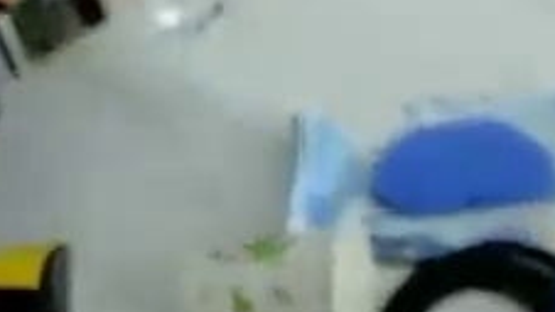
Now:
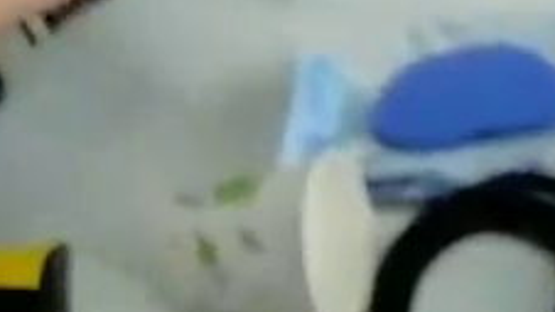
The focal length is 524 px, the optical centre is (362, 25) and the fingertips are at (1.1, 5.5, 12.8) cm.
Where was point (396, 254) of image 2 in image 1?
[395, 304]
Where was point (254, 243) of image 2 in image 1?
[284, 299]
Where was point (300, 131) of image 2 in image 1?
[304, 189]
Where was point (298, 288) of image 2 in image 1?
out of view
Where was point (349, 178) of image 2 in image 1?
[360, 239]
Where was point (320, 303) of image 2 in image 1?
out of view
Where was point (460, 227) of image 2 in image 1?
[450, 283]
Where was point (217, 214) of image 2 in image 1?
[248, 271]
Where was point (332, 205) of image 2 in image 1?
[350, 265]
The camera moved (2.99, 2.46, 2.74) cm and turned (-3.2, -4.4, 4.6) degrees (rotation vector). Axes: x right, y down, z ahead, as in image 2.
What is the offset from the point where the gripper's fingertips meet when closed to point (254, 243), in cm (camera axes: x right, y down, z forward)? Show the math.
Same point in image 1: (284, 299)
Lens distortion: noticeable, but triangulation still works here
Corrected for the turn = (284, 299) rotated by (3.2, 4.4, -4.6) degrees = (347, 265)
Disparity in x = 347 − 254 = 93 px
Pixels from centre = 347 − 362 = -15 px
Depth = (focal length × move right − pixels from centre × move ahead) / disparity = (524 × 2.99 − (-15) × 2.74) / 93 = (1566.76 − (-41.1)) / 93 = 1607.86 / 93 = 17.3 cm
Right of the camera ≈ -3.9 cm
Down from the camera ≈ 7.8 cm
From the fingertips = (right, down, depth) − fingertips = (-3.9, 7.8, 17.3) − (1.1, 5.5, 12.8) = (-5.0, 2.3, 4.5) cm
Between the fingers? no
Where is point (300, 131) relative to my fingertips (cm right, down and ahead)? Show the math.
Same point in image 1: (304, 189)
Lens distortion: small
Corrected for the turn = (304, 189) rotated by (3.2, 4.4, -4.6) degrees = (357, 159)
Disparity in x = 357 − 300 = 57 px
Pixels from centre = 357 − 362 = -5 px
Depth = (focal length × move right − pixels from centre × move ahead) / disparity = (524 × 2.99 − (-5) × 2.74) / 57 = (1566.76 − (-13.7)) / 57 = 1580.46 / 57 = 27.7 cm
Right of the camera = (x − centre x) × depth / focal length = (300 − 362) × 27.7 / 524 = -3.3 cm
Down from the camera = (y − centre y) × depth / focal length = (131 − 25) × 27.7 / 524 = 5.6 cm
From the fingertips = (right, down, depth) − fingertips = (-3.3, 5.6, 27.7) − (1.1, 5.5, 12.8) = (-4.4, 0.1, 14.9) cm
Between the fingers? no
